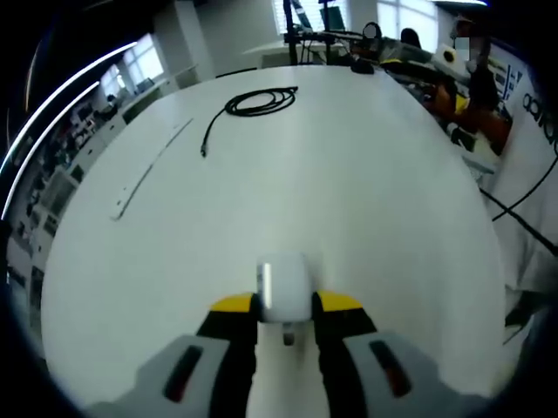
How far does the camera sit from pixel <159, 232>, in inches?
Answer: around 7.5 inches
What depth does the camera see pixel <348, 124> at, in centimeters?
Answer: around 26.3 centimeters
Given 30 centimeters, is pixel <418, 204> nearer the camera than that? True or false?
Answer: true
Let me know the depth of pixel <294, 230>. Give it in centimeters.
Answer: around 16.9 centimeters
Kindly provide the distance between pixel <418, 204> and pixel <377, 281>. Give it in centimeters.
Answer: around 10.3 centimeters
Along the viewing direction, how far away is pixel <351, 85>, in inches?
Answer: around 15.1 inches
